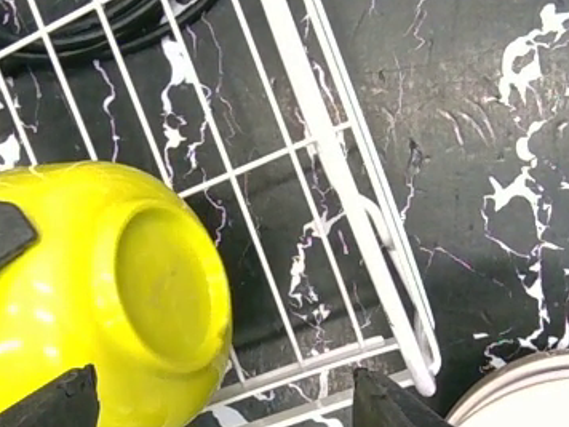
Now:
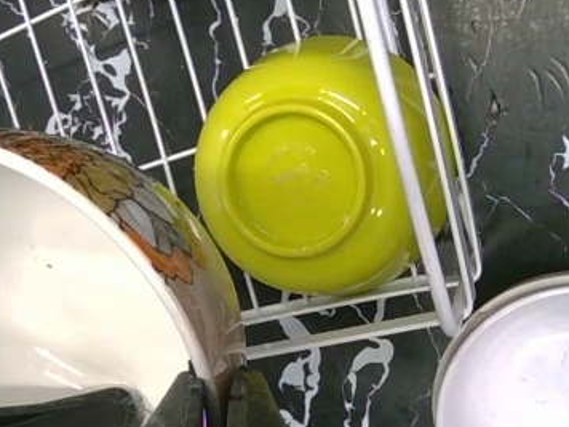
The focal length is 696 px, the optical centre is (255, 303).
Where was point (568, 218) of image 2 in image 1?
[508, 262]
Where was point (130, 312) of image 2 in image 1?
hidden
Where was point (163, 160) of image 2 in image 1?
hidden
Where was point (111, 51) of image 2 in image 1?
out of view
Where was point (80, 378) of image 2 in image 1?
out of view
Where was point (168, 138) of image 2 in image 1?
hidden
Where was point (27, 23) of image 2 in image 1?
out of view
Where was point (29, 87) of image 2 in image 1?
out of view
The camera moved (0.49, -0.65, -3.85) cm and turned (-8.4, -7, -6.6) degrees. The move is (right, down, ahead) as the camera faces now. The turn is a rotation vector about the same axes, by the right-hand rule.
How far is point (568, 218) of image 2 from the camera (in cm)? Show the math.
Match in image 1: (508, 262)
Lens distortion: small
Without the rotation = (508, 262) rotated by (8.4, 7, 6.6) degrees = (624, 190)
Disparity in x = 624 - 568 = 56 px
Pixels from centre = 624 - 255 = 369 px
Depth = (focal length * move right - pixels from centre * move ahead) / disparity = (696 * 0.49 - 369 * (-3.85)) / 56 = (341.04 - (-1420.65)) / 56 = 1761.69 / 56 = 31.5 cm
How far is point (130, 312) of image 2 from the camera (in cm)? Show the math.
Match in image 1: hidden, so can't triangulate
Depth ≈ 18.8 cm
